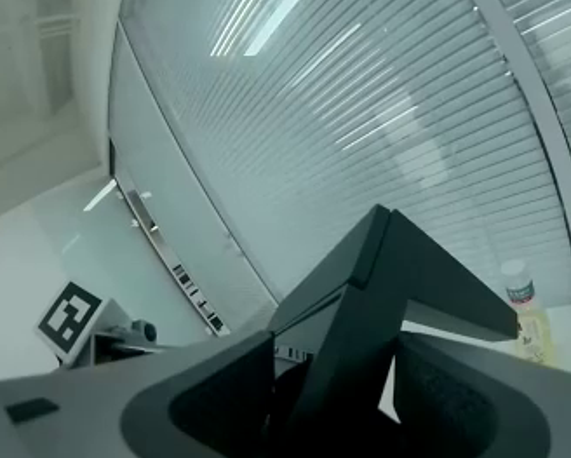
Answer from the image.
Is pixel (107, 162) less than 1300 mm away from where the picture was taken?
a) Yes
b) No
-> b
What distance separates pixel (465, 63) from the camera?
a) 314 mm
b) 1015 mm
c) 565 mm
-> a
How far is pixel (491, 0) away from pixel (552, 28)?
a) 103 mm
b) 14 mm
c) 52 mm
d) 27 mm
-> a
